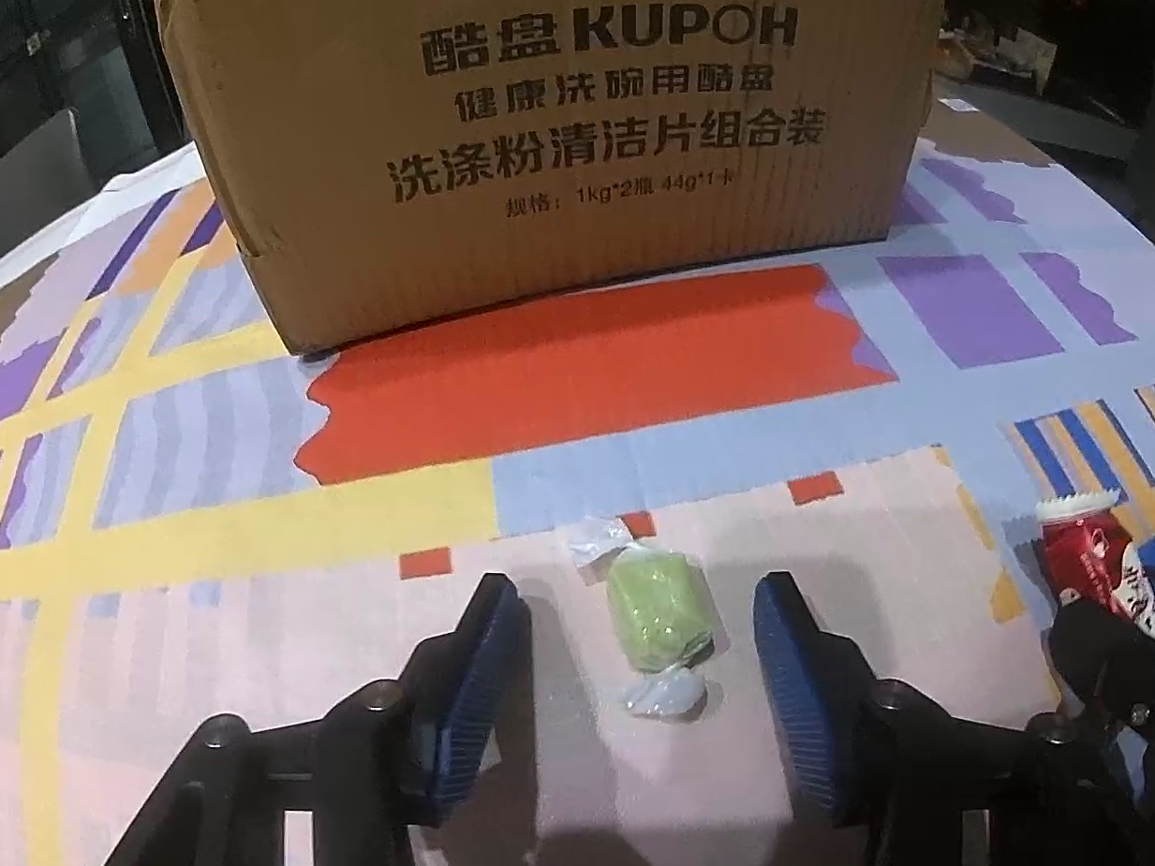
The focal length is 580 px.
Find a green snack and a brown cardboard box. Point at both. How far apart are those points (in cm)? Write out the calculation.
Green snack: pixel (659, 616), depth ≈ 11.5 cm
Brown cardboard box: pixel (472, 67), depth ≈ 12.0 cm
Difference in the image plane ≈ 13.9 cm
Depth difference = 12.0 - 11.5 = 0.5 cm
Straight-line distance = √(difference in the image plane² + depth difference²) = √(13.9² + 0.5²) = 13.9 cm
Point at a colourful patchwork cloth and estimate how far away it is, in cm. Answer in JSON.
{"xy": [155, 520], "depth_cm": 13.8}
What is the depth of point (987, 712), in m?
0.11
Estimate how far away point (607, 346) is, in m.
0.18
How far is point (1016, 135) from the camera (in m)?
0.33
